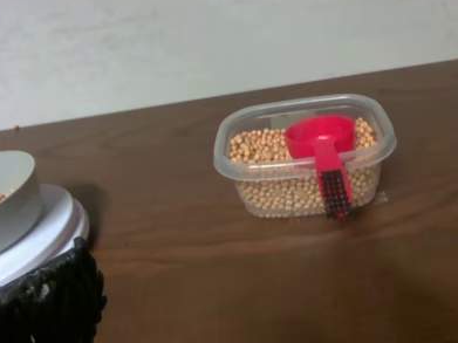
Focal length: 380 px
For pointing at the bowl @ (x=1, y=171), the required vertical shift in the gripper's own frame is down.
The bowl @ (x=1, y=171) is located 37.8 centimeters from the end effector's fingertips.
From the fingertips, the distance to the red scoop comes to 25.7 centimeters.
